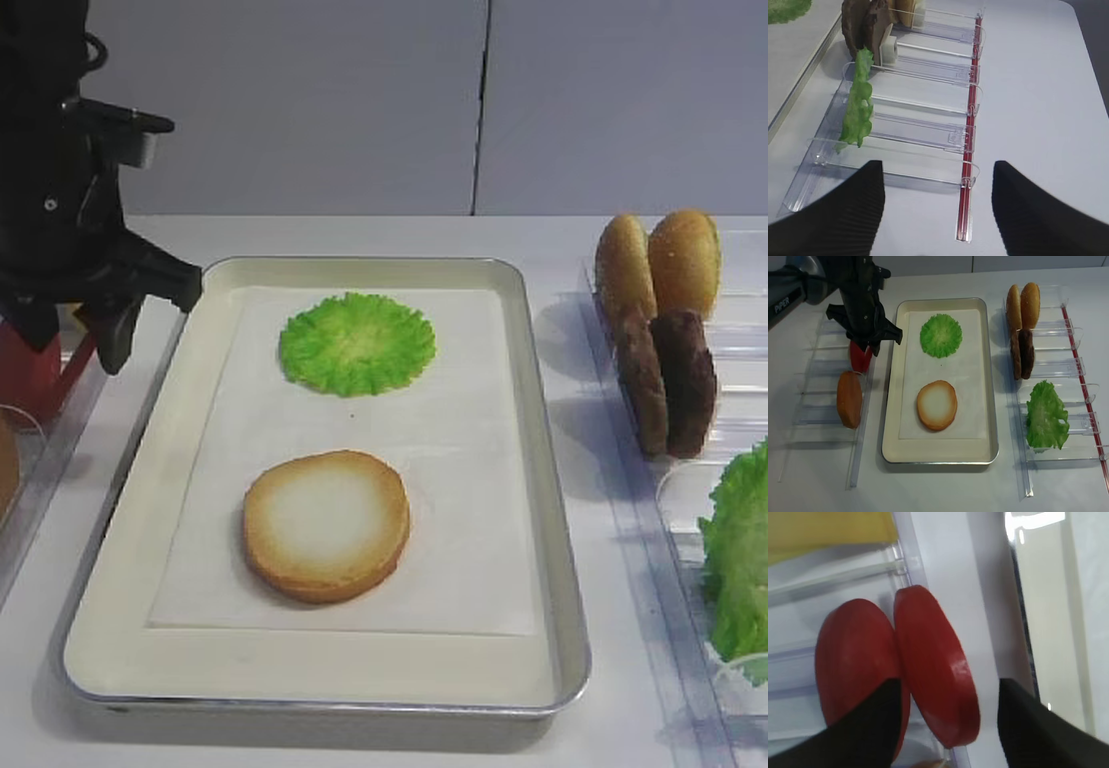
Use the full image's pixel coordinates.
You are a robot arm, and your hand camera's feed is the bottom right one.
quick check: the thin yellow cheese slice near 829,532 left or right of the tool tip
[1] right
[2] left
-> 2
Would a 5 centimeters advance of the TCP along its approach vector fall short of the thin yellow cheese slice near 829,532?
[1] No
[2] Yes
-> 1
